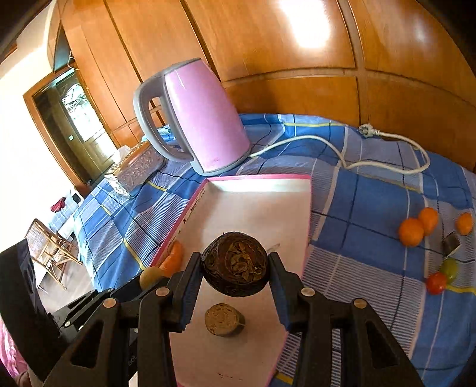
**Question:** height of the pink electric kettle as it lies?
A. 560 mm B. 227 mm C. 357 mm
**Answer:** B

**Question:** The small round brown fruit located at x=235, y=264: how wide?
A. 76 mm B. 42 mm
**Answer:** B

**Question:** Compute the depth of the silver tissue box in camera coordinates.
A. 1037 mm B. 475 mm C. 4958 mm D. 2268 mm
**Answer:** B

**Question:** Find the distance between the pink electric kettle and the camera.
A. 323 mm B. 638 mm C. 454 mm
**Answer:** A

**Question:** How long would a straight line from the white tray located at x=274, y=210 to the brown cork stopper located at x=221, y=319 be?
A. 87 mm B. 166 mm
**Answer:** B

